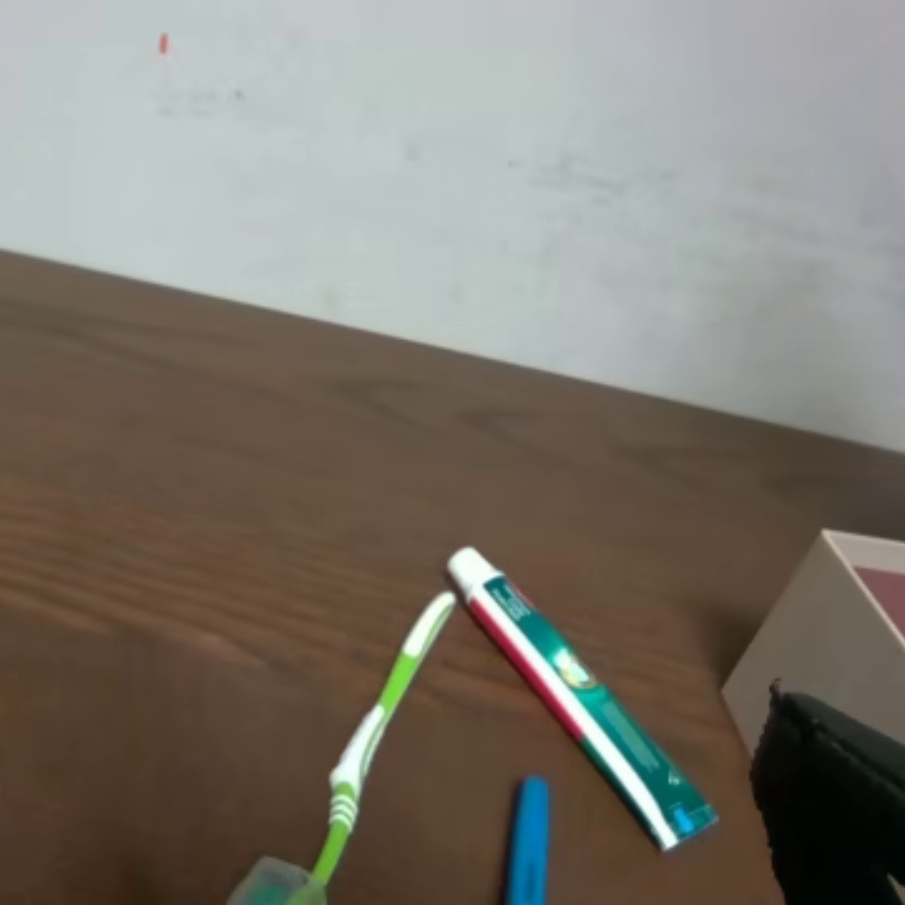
left or right for the toothpaste tube near column 667, row 805
right
In the gripper frame, how far must I translate up or down so I'm aligned with the toothpaste tube near column 667, row 805?
down by 16.8 cm
Along the gripper's pointing direction, would the toothbrush near column 350, row 775 lie beyond a 6 cm advance? Reply YES or NO.
YES
Along the gripper's pointing direction, how far is the fingertip plane from the toothpaste tube near column 667, row 805?
13.5 cm
